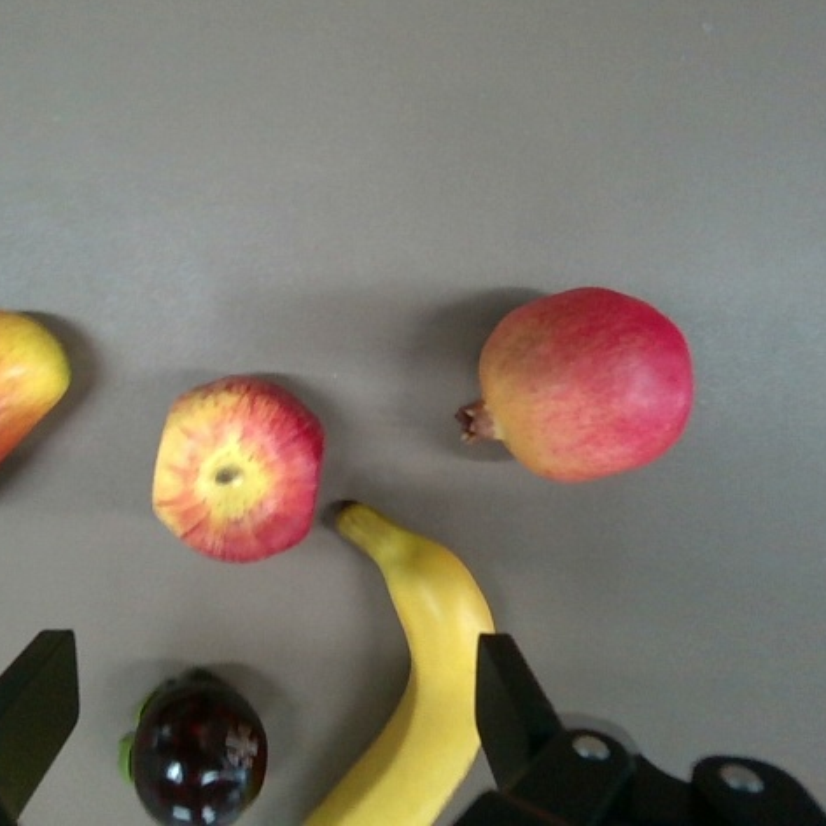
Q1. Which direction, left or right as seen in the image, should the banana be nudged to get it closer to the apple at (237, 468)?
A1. left

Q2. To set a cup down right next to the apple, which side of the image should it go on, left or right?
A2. left

